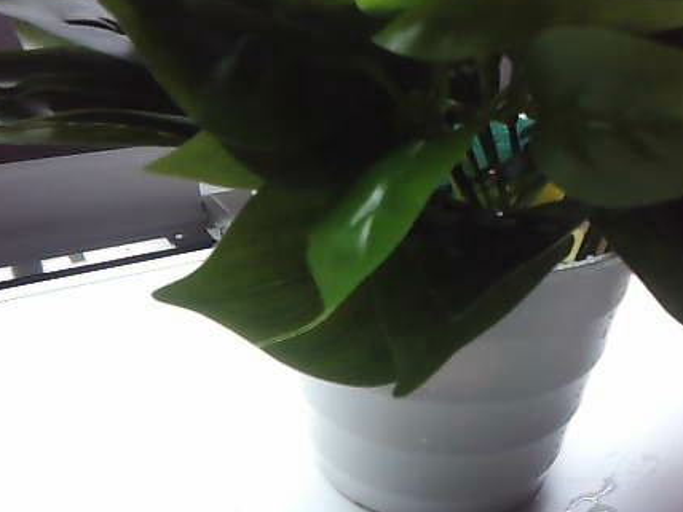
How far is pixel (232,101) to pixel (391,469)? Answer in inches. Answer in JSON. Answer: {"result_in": 7.2}
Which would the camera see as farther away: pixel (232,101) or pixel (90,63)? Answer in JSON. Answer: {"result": "pixel (90,63)"}
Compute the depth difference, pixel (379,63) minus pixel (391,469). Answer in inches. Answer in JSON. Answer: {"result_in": -5.1}
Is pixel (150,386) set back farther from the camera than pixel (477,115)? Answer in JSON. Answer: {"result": true}
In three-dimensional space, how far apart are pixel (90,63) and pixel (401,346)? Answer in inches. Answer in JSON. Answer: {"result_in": 4.3}
